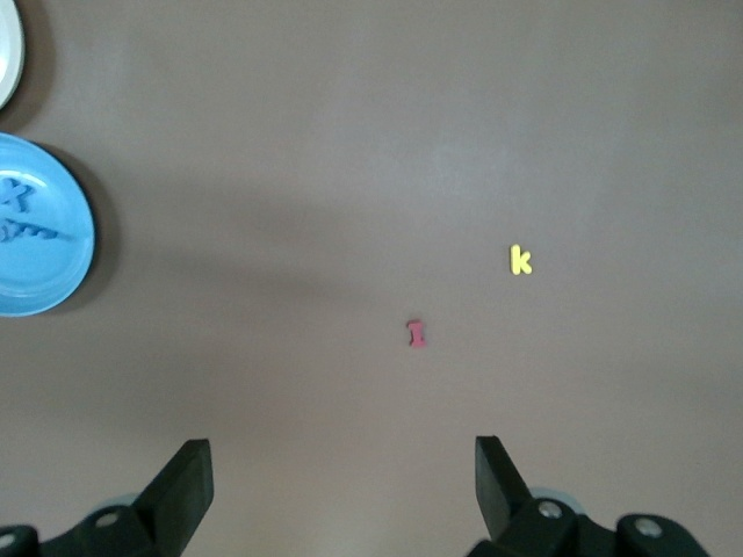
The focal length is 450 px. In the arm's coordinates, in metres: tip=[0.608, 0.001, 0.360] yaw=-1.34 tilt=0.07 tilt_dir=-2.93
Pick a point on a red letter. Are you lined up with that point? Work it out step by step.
Red letter: at (417, 332)
Going straight down, the gripper lands at: (362, 272)
Gap right in the image ≈ 0.064 m
Gap up in the image ≈ -0.073 m
Image right, in the arm's axes = (cos(yaw), sin(yaw)) = (cos(-1.34), sin(-1.34)) = (0.229, -0.973)
Image up, in the arm's axes = (-sin(yaw), cos(yaw)) = (0.973, 0.229)
Move = gap right · image right + gap up · image up = 0.064 · (0.229, -0.973) + (-0.073) · (0.973, 0.229) = (-0.056, -0.079) m
Goal = tip + move = (0.608, 0.001) + (-0.056, -0.079) = (0.552, -0.078) m
Distance to move = √((-0.056)² + (-0.079)²) = 0.097 m
Lined up (within 0.02 m)? 0.097 ≥ 0.02, so no
